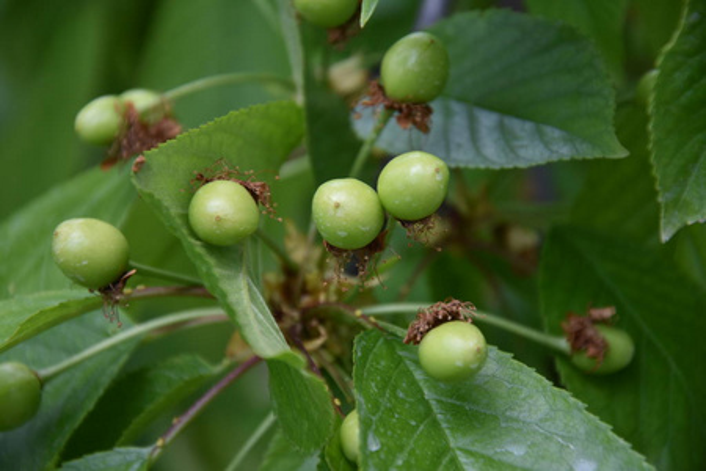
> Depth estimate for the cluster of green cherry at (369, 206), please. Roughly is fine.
162 millimeters
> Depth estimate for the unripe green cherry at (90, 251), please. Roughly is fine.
165 millimeters
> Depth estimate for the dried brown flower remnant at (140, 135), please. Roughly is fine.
199 millimeters
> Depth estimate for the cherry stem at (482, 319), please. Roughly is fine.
182 millimeters
